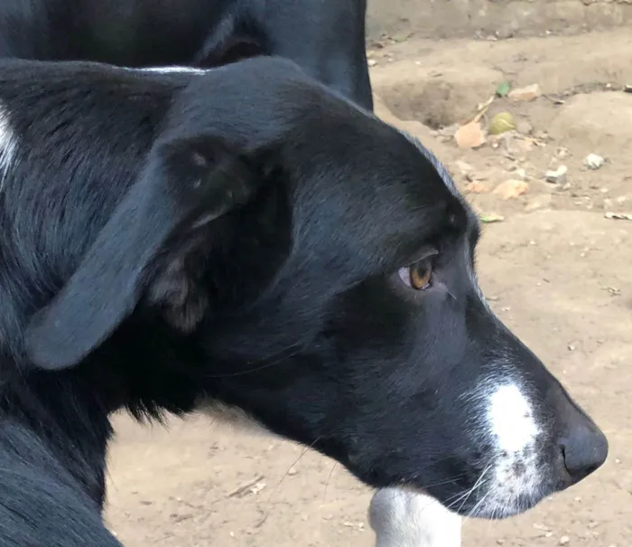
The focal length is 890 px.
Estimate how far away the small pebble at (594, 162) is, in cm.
380.5
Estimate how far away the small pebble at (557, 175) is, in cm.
374.6
